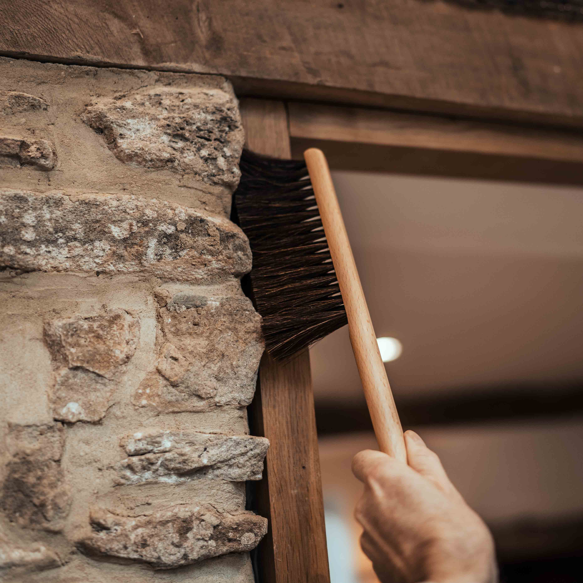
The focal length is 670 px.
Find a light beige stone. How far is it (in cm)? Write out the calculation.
Location: (174, 534)
Edges: (79, 541), (266, 530)
Apparent size = √((266 - 79)² + (541 - 530)²) = 187 px
Actual size ≈ 13.9 cm
Depth = focal length · actual size / apparent size = 670 · 13.9 / 187 = 49.8 cm
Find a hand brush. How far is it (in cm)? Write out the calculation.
Location: (311, 274)
Edges: (248, 150), (397, 458)
Apparent size = √((397 - 248)² + (458 - 150)²) = 342 px
Actual size ≈ 30.5 cm
Depth = focal length · actual size / apparent size = 670 · 30.5 / 342 = 59.8 cm
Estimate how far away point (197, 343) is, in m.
0.547
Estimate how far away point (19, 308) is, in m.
0.519
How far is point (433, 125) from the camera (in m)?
0.733
